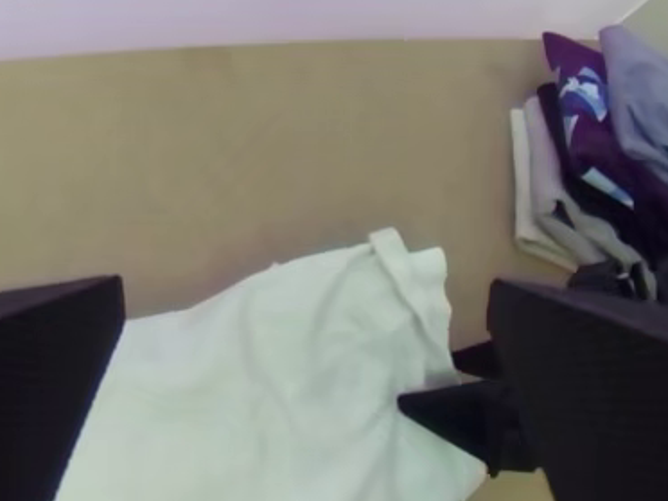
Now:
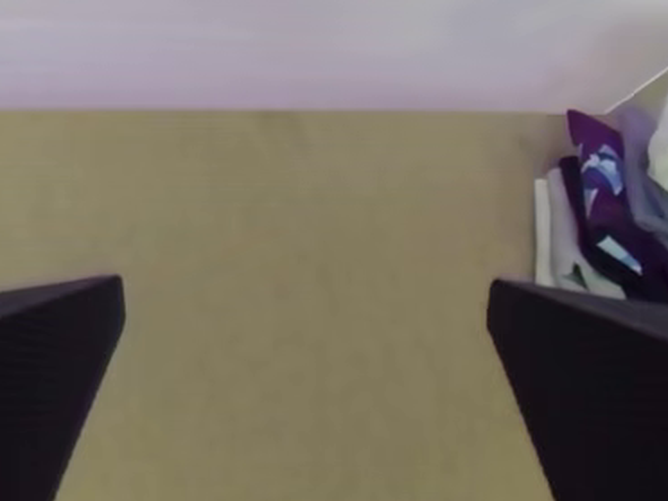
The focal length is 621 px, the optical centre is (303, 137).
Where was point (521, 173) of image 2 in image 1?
[495, 103]
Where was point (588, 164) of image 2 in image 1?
[566, 88]
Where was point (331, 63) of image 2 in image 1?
out of view
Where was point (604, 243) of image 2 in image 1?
[589, 175]
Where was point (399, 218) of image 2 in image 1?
[356, 157]
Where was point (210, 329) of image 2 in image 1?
[141, 292]
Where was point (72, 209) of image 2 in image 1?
out of view
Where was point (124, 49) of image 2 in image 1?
out of view
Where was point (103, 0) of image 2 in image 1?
out of view
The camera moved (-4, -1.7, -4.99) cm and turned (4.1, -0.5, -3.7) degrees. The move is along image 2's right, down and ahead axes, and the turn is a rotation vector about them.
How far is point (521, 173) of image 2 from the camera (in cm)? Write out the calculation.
Match in image 1: (495, 103)
Lens distortion: too large to triangulate
Depth by eye ≈ 65.4 cm
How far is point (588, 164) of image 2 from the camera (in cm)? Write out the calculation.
Match in image 1: (566, 88)
Lens distortion: too large to triangulate
Depth by eye ≈ 56.8 cm
